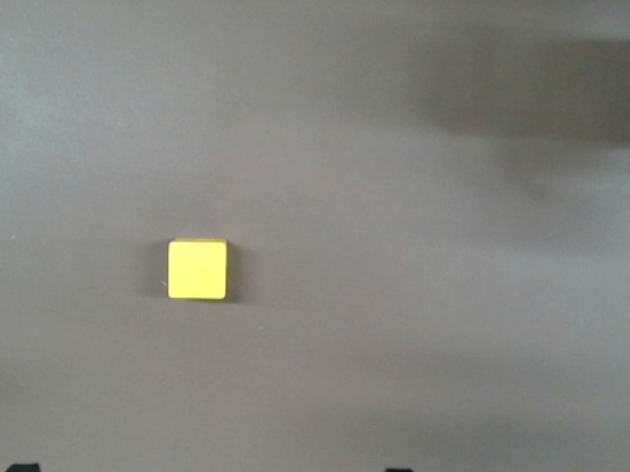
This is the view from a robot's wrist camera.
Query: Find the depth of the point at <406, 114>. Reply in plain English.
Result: Close to 55.5 cm.
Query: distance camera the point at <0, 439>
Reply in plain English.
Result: Close to 53.2 cm.
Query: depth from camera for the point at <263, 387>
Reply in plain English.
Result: Roughly 55.5 cm from the viewpoint.
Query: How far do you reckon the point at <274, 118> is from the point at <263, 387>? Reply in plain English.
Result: 25.5 cm
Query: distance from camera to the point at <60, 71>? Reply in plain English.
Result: 52.1 cm.
